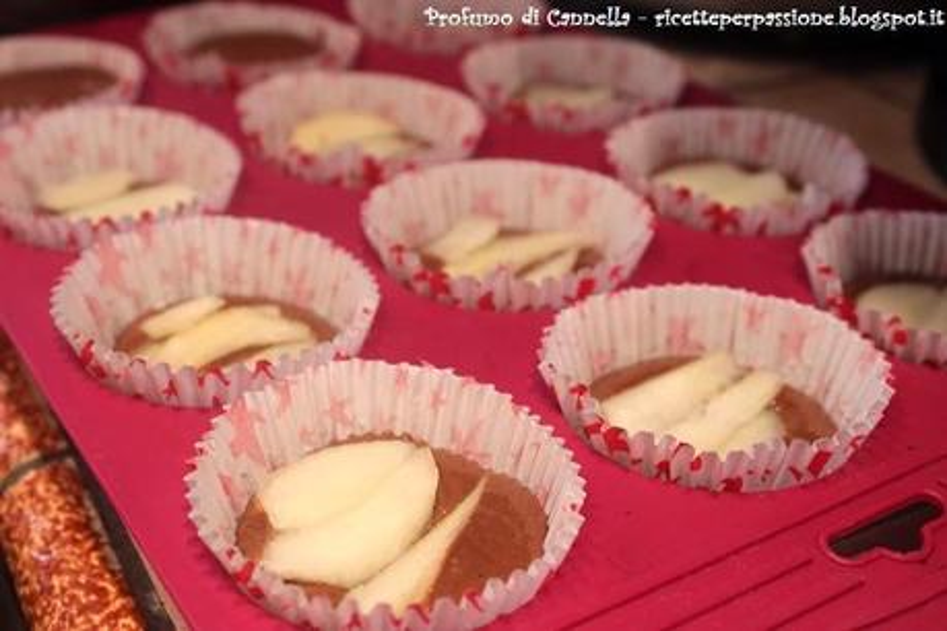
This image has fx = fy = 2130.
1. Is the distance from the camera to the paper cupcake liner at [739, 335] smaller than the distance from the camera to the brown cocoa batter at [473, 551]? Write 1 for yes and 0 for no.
0
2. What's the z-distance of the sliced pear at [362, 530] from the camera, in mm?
Somewhere near 367 mm.
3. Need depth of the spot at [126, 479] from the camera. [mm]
Around 380 mm.
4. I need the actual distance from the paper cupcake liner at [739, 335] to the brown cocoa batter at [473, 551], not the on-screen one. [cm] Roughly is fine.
9 cm
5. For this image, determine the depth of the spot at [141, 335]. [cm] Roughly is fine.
I'd say 44 cm.
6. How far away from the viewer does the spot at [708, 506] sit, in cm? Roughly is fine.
Close to 38 cm.
